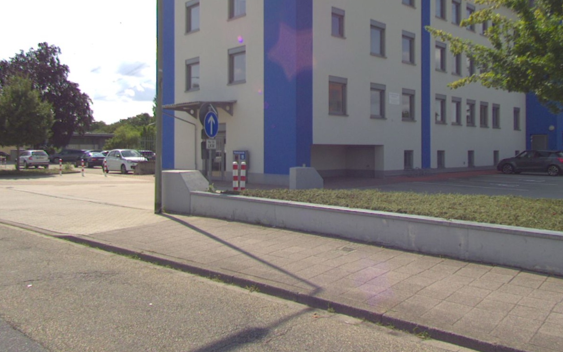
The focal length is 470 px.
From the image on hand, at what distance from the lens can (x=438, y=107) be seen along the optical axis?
28401 mm

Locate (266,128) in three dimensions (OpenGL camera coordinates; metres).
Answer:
(-0.63, 2.02, -20.52)

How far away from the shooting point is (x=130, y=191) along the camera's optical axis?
16.5 meters

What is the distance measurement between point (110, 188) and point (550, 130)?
107 ft

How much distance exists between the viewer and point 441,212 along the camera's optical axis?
6725 millimetres

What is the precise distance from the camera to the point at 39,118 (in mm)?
28504

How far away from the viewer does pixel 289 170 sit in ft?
64.3

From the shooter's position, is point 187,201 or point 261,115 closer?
point 187,201

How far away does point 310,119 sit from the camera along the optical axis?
65.0 ft

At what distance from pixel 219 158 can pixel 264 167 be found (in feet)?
22.9

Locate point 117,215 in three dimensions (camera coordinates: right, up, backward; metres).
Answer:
(-3.62, -0.84, -10.50)

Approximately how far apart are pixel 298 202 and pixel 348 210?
1077 millimetres

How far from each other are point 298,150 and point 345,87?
14.1 feet

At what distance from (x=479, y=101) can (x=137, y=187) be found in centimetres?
2316

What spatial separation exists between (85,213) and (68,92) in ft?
173

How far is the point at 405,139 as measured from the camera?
987 inches

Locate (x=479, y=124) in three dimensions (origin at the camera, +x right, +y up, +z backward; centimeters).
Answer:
(1306, 333, -3125)

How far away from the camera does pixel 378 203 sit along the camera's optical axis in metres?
7.49

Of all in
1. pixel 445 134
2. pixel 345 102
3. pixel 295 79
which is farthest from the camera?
pixel 445 134

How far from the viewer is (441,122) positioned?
2774 cm

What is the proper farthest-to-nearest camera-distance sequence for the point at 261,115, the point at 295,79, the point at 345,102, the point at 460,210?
the point at 345,102 > the point at 261,115 > the point at 295,79 > the point at 460,210

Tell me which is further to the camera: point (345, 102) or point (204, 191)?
point (345, 102)

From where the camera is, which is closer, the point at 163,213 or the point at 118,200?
the point at 163,213
